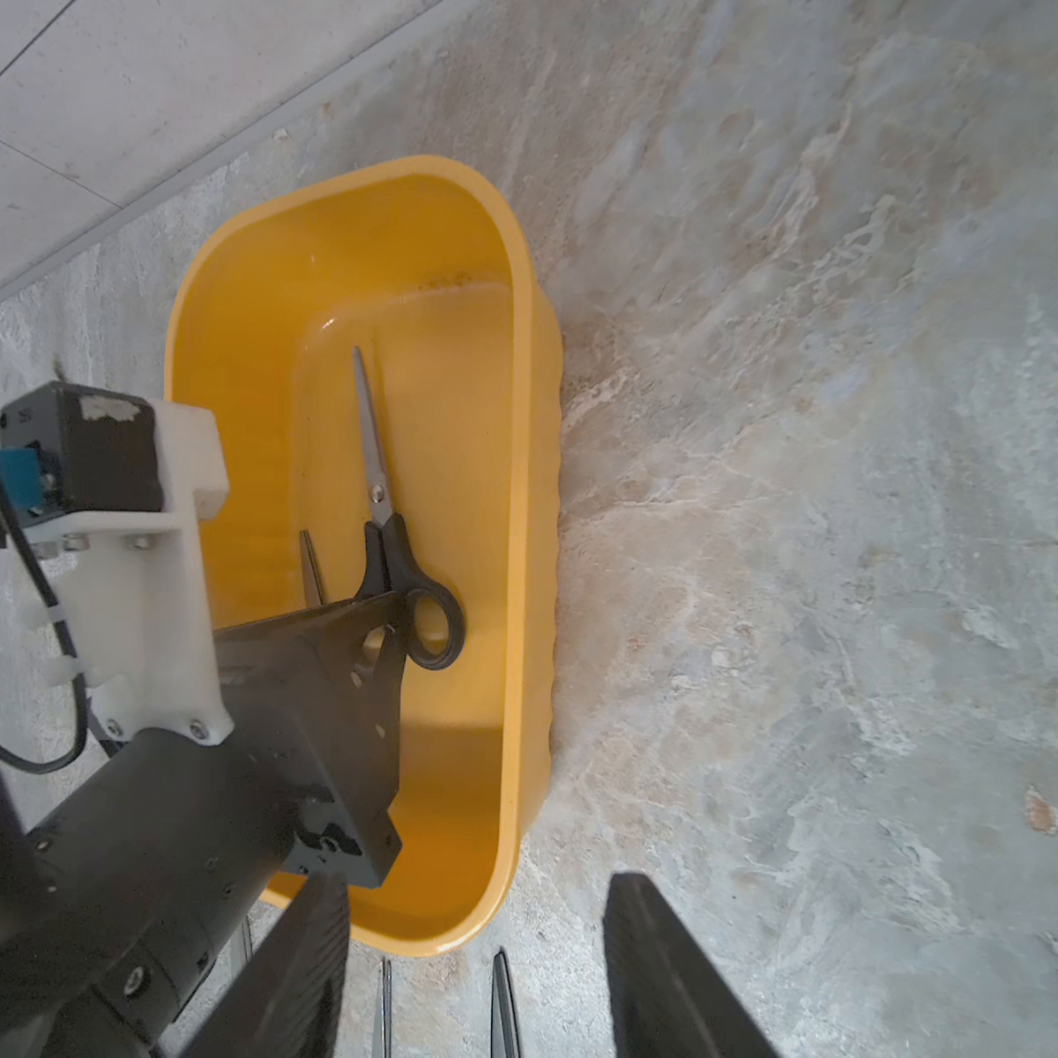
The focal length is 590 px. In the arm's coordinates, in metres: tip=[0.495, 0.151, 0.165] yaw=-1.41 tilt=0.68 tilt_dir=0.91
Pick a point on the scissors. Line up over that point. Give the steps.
Scissors: pixel (391, 567)
Where the gripper would land: (668, 711)
Error right in the image ≈ -0.115 m
Error up in the image ≈ 0.050 m
Image right, in the arm's axes = (cos(yaw), sin(yaw)) = (cos(-1.41), sin(-1.41)) = (0.160, -0.987)
Image up, in the arm's axes = (-sin(yaw), cos(yaw)) = (0.987, 0.160)
Move = error right × image right + error up × image up = -0.115 × (0.160, -0.987) + 0.050 × (0.987, 0.160) = (0.031, 0.122) m
Goal = tip + move = (0.495, 0.151) + (0.031, 0.122) = (0.526, 0.273) m
Distance to move = √(0.031² + 0.122²) = 0.126 m
Lined up before the move (within 0.02 m)? 0.126 ≥ 0.02, so no
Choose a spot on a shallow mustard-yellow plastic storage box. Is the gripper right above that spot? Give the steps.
Shallow mustard-yellow plastic storage box: pixel (385, 262)
Where the gripper would land: (668, 711)
Error right in the image ≈ -0.111 m
Error up in the image ≈ 0.172 m
Image right, in the arm's axes = (cos(yaw), sin(yaw)) = (cos(-1.41), sin(-1.41)) = (0.160, -0.987)
Image up, in the arm's axes = (-sin(yaw), cos(yaw)) = (0.987, 0.160)
Move = error right × image right + error up × image up = -0.111 × (0.160, -0.987) + 0.172 × (0.987, 0.160) = (0.152, 0.137) m
Goal = tip + move = (0.495, 0.151) + (0.152, 0.137) = (0.647, 0.288) m
Distance to move = √(0.152² + 0.137²) = 0.205 m
Lined up (within 0.02 m)? 0.205 ≥ 0.02, so no
